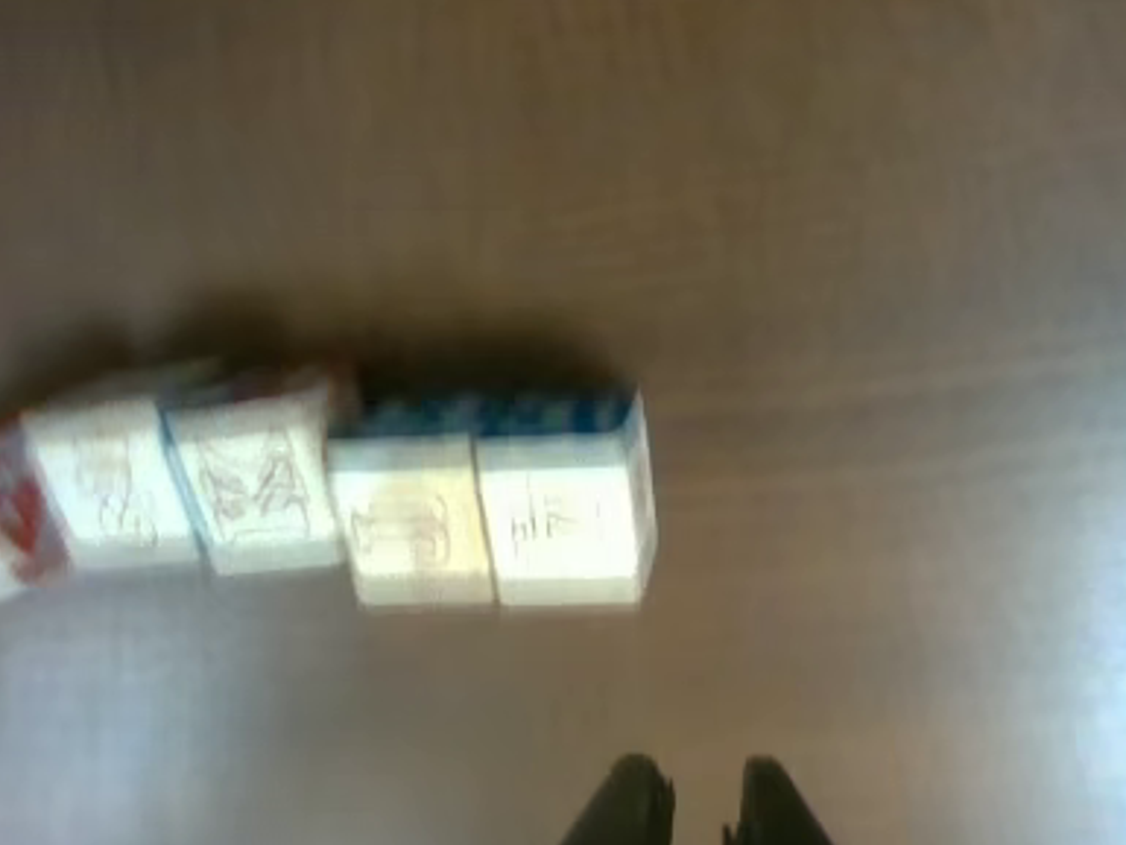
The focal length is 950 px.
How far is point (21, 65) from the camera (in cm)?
18.6
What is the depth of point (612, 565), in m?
0.183
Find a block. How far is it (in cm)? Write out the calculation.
Position in the image: (405, 498)
Opposite edges: (401, 404), (417, 605)
Apparent size = √((417 - 401)² + (605 - 404)²) = 202 px
Actual size ≈ 4.1 cm
Depth = focal length × actual size / apparent size = 950 × 4.1 / 202 = 19.3 cm
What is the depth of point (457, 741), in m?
0.242
